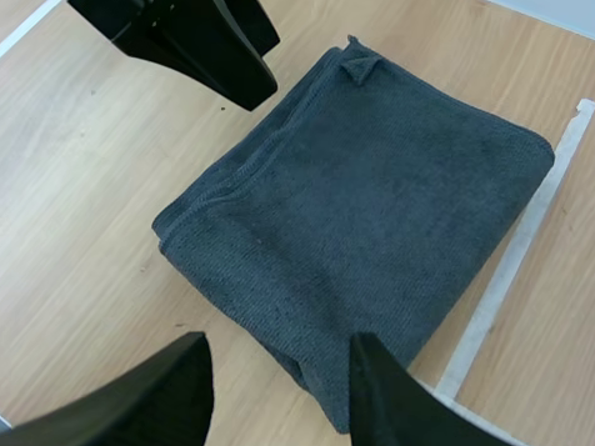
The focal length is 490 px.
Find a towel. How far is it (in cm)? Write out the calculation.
Location: (354, 214)
Edges: (246, 329), (471, 106)
Apparent span = sqrt((471 - 246)**2 + (329 - 106)**2) = 317 px
True span ~ 20.6 cm
Distance = focal length * true span / apparent span = 490 * 20.6 / 317 = 31.8 cm
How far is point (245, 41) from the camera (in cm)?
23.3
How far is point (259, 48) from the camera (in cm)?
30.8
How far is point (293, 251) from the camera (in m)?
0.299
